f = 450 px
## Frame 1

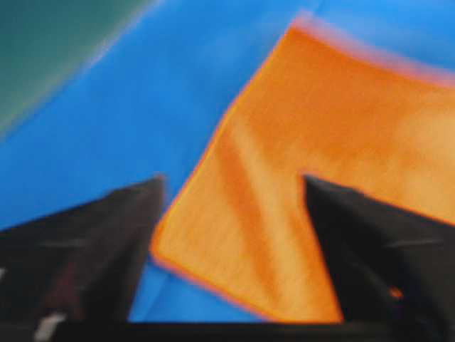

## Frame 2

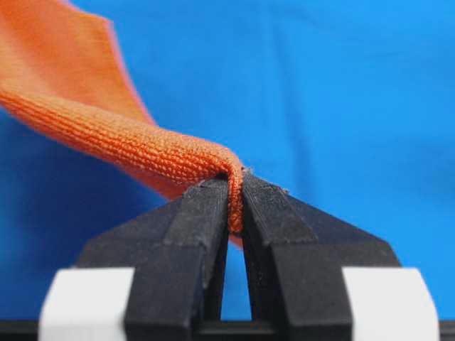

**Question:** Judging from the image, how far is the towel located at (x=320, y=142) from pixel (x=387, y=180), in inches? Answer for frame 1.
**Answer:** approx. 2.4 inches

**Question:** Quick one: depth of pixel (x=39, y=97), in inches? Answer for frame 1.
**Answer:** approx. 15.4 inches

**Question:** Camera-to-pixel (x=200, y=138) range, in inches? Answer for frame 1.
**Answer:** approx. 14.8 inches

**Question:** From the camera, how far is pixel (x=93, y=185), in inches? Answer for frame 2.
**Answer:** approx. 13.2 inches

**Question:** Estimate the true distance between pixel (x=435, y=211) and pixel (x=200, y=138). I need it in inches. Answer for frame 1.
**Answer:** approx. 7.6 inches

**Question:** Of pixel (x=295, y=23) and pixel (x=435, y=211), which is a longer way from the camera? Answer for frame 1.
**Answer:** pixel (x=295, y=23)

